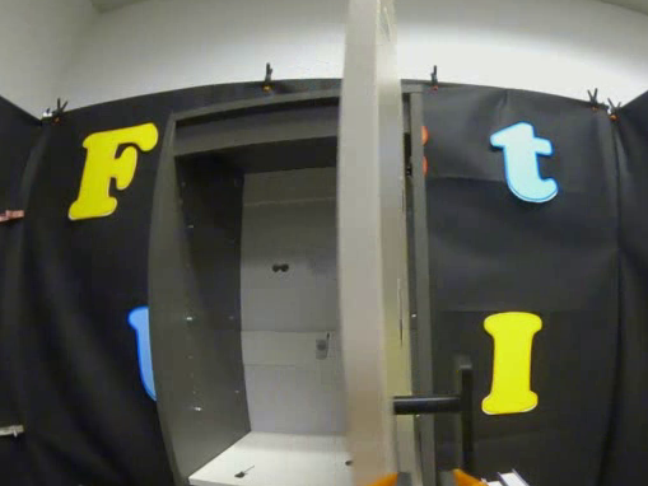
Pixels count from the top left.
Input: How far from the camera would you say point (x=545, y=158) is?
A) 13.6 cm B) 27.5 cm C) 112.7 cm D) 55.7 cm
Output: D
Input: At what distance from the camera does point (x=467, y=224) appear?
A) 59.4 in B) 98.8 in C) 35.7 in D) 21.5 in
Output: D
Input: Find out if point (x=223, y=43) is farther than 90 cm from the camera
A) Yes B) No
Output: B
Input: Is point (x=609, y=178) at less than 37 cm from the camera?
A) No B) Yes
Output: A
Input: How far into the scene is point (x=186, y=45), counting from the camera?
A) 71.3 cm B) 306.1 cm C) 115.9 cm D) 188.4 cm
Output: A
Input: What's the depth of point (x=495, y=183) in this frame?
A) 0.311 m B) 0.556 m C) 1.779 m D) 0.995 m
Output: B
